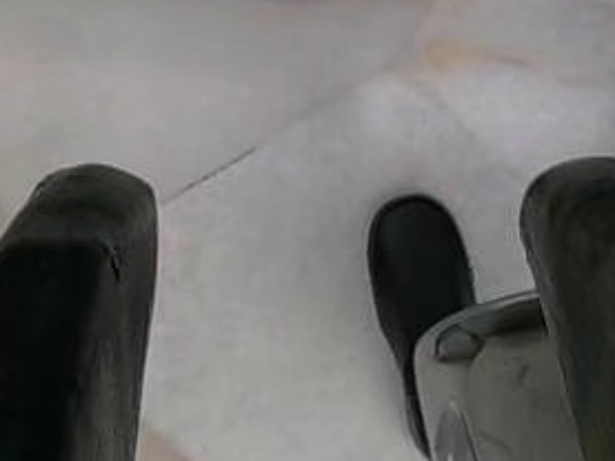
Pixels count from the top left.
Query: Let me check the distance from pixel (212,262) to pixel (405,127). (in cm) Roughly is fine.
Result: 17 centimeters
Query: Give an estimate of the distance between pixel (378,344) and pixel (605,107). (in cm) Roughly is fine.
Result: 23 centimeters
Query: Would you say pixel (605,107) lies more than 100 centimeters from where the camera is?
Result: no
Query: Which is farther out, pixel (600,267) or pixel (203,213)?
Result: pixel (203,213)
